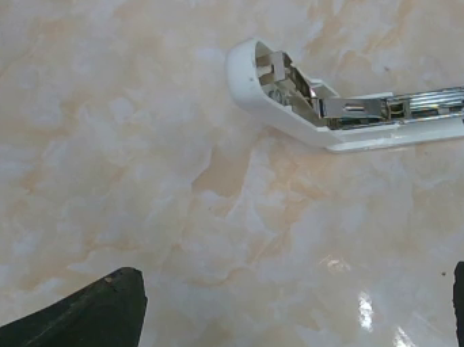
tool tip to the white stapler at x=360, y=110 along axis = 14.6 centimeters
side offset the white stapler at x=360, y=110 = Right 3.5 centimeters
